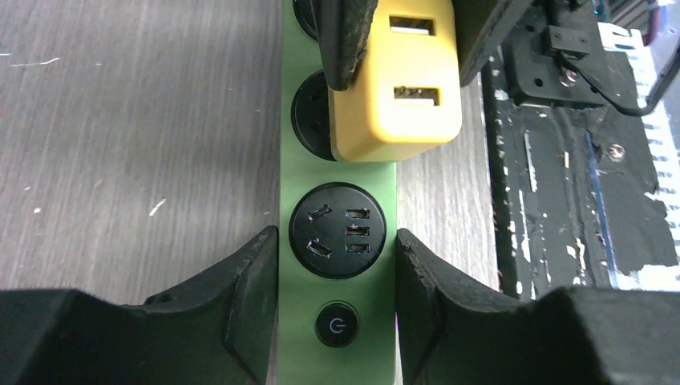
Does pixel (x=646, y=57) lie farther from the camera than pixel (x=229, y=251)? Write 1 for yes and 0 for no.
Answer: 1
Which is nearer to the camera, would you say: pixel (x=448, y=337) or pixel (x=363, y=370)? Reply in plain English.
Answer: It's pixel (x=448, y=337).
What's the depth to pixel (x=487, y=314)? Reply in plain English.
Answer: The depth is 49 mm.
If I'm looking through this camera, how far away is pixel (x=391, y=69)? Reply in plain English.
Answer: Roughly 82 mm from the viewpoint.
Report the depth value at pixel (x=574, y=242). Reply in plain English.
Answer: The depth is 197 mm.
